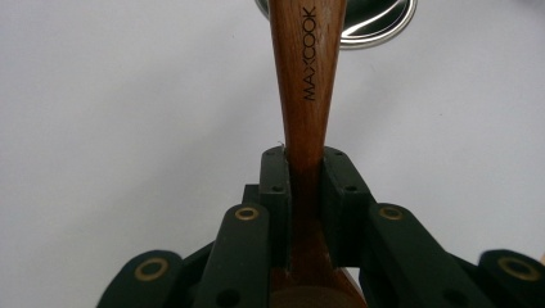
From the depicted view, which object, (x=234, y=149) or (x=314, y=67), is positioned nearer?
(x=314, y=67)

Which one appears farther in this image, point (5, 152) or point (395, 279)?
point (5, 152)

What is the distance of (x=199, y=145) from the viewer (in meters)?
0.19

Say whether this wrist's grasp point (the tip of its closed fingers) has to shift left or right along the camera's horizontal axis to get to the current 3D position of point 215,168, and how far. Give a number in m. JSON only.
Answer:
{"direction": "left", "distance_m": 0.047}

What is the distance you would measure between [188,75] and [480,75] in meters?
0.23

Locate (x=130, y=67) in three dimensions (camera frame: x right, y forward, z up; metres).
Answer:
(-0.106, 0.207, 0.065)

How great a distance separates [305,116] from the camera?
8.3 cm

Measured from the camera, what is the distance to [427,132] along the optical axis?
202 mm

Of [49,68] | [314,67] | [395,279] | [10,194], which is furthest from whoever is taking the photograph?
[49,68]

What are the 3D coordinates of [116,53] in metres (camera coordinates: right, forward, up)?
(-0.119, 0.211, 0.077)

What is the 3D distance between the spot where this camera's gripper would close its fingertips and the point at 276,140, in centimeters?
8.2

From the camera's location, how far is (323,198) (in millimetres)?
92

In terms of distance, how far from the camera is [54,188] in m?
0.17

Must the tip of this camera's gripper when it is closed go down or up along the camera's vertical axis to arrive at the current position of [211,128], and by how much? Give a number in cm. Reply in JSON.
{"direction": "up", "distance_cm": 2.5}

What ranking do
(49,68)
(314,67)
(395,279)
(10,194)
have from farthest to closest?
(49,68)
(10,194)
(314,67)
(395,279)

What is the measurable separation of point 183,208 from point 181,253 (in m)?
0.03

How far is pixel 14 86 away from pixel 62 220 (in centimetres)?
10.8

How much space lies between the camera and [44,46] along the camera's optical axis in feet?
0.69

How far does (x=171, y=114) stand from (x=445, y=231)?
19.8cm

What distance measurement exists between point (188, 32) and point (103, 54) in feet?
0.22

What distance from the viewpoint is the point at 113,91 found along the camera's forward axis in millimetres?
199

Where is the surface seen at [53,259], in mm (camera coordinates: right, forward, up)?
(-126, 159, -61)

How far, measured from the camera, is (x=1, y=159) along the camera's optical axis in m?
0.18

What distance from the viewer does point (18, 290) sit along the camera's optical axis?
0.15m

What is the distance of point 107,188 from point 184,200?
0.05 metres

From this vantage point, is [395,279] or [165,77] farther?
[165,77]

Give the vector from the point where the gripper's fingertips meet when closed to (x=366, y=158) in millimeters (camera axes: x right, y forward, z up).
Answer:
(55, 79, 5)
